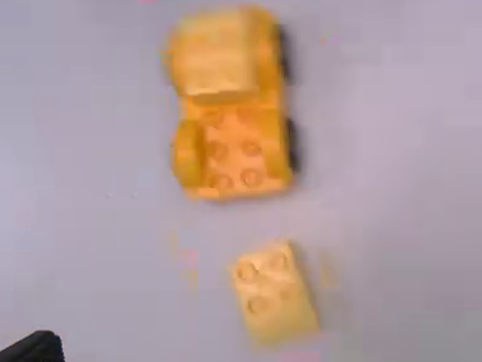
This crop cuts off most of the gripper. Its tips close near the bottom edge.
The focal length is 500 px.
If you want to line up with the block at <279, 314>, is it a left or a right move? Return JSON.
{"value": "left"}
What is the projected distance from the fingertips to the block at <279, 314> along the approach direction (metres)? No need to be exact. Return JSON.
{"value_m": 0.12}
